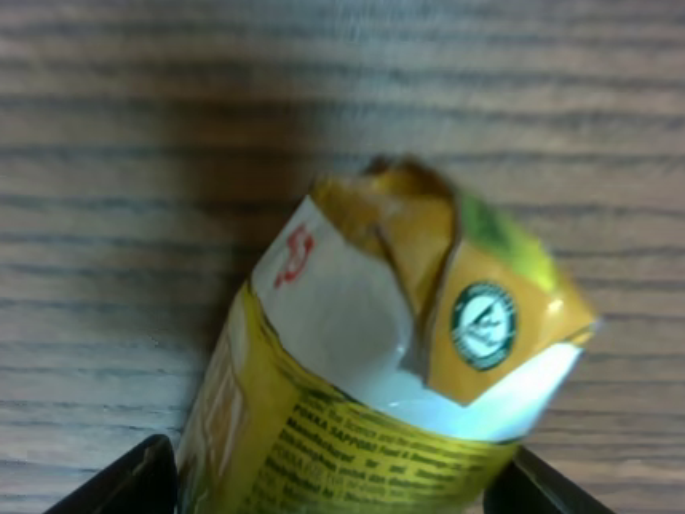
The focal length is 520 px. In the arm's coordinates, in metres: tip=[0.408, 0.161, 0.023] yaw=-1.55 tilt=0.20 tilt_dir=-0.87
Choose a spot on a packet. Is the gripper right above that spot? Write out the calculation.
Packet: pixel (409, 326)
Spot straight below the gripper: (328, 465)
Error right in the image ≈ 0.009 m
Error up in the image ≈ 0.034 m
Image right, in the arm's axes = (cos(yaw), sin(yaw)) = (cos(-1.55), sin(-1.55)) = (0.021, -1.000)
Image up, in the arm's axes = (-sin(yaw), cos(yaw)) = (1.000, 0.021)
Move = error right × image right + error up × image up = 0.009 × (0.021, -1.000) + 0.034 × (1.000, 0.021) = (0.034, -0.008) m
Goal = tip + move = (0.408, 0.161) + (0.034, -0.008) = (0.442, 0.153) m
Length of the move = √(0.034² + (-0.008)²) = 0.035 m
Lined up (within 0.02 m)? 0.035 ≥ 0.02, so no
